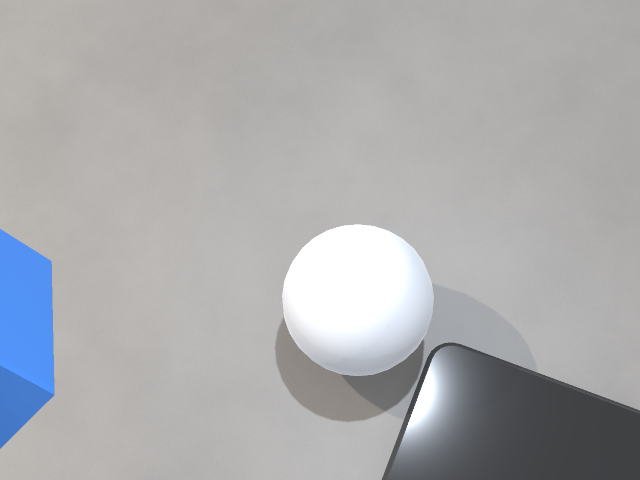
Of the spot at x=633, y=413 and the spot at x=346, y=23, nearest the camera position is the spot at x=633, y=413.
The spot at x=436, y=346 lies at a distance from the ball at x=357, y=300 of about 2.5 inches.
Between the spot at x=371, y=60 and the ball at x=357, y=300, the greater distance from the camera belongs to the spot at x=371, y=60.
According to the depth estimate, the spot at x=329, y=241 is 14.4 inches from the camera.
